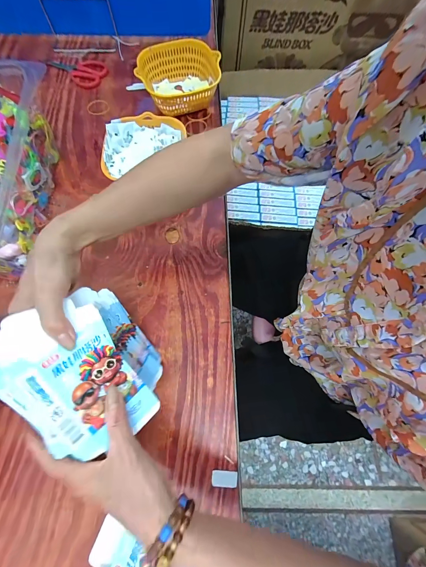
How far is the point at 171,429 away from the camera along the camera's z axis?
35.3 cm

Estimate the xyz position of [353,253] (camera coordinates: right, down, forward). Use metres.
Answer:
(0.142, -0.031, 0.265)

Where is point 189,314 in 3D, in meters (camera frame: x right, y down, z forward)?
(-0.037, 0.048, 0.400)

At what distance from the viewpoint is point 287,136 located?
0.23 meters

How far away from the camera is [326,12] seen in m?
0.63

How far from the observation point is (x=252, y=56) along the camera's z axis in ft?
2.30

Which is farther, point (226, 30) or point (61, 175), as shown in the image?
point (226, 30)

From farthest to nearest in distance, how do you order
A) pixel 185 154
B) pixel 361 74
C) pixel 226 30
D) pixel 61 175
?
pixel 226 30 → pixel 61 175 → pixel 185 154 → pixel 361 74

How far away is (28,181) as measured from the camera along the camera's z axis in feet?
1.30

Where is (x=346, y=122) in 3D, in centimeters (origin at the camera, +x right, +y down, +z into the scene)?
(10.2, -12.5, 19.9)

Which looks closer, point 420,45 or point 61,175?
point 420,45

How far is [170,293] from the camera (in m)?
0.41

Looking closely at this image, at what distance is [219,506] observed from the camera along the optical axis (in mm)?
332

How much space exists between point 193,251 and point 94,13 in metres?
0.61

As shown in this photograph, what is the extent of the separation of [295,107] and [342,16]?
0.70m

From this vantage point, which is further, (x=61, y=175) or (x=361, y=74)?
(x=61, y=175)

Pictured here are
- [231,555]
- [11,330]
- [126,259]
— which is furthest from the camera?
[126,259]

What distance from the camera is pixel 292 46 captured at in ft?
2.27

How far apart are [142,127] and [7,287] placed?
35.3cm

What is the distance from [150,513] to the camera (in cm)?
22.3

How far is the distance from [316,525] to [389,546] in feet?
0.77

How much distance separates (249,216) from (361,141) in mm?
455

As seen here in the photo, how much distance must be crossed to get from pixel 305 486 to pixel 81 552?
82.2 cm
